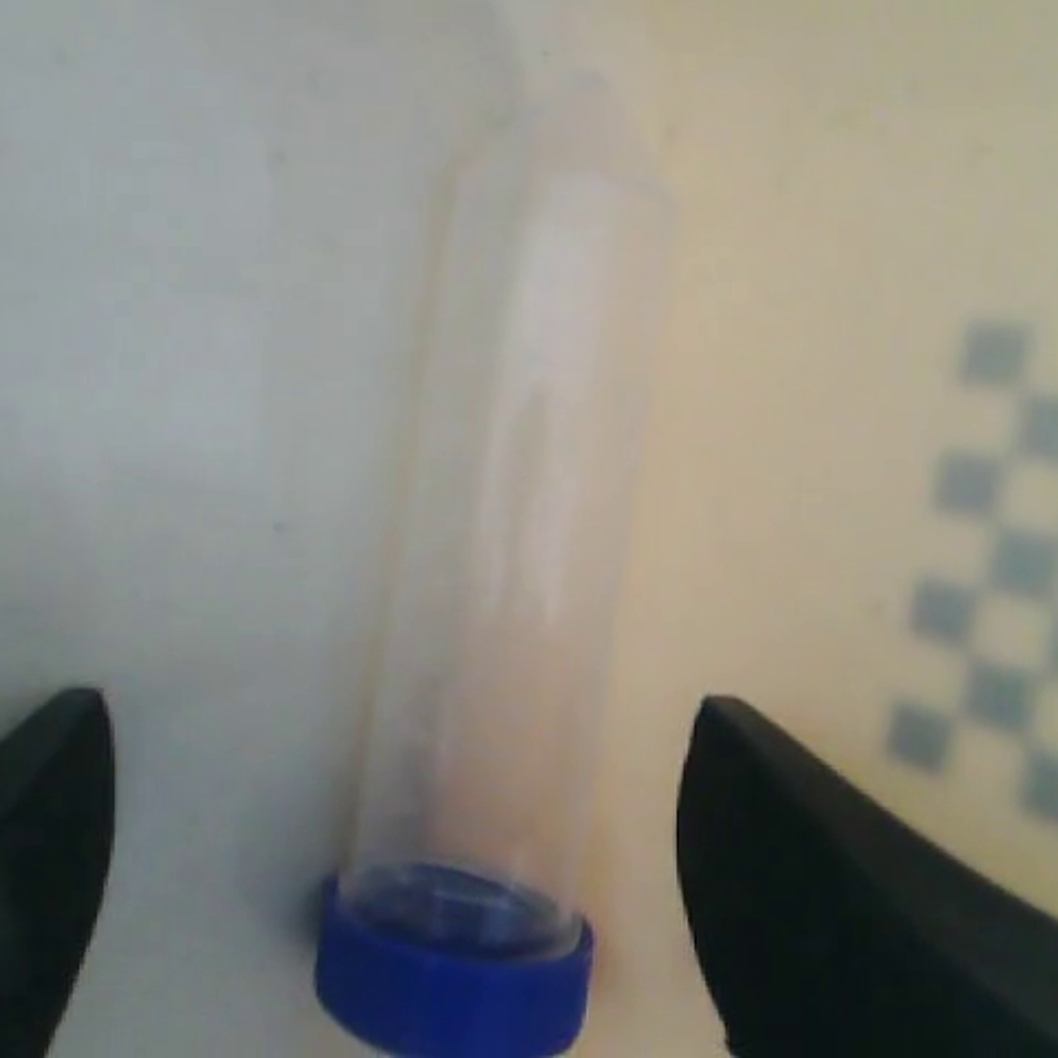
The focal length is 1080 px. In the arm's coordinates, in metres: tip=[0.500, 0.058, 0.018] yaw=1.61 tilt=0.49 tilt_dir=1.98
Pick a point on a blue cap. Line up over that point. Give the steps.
Blue cap: at (457, 984)
Where the gripper would land: (345, 718)
Gap right in the picture ≈ 0.001 m
Gap up in the picture ≈ -0.018 m
Picture right, in the arm's axes = (cos(yaw), sin(yaw)) = (cos(1.61), sin(1.61)) = (-0.039, 0.999)
Picture up, in the arm's axes = (-sin(yaw), cos(yaw)) = (-0.999, -0.039)
Move = gap right × picture right + gap up × picture up = 0.001 × (-0.039, 0.999) + (-0.018) × (-0.999, -0.039) = (0.018, 0.002) m
Target = tip + move = (0.500, 0.058) + (0.018, 0.002) = (0.518, 0.060) m
Distance to move = √(0.018² + 0.002²) = 0.018 m
Lined up to begin with (within 0.02 m)? 0.018 < 0.02, so yes
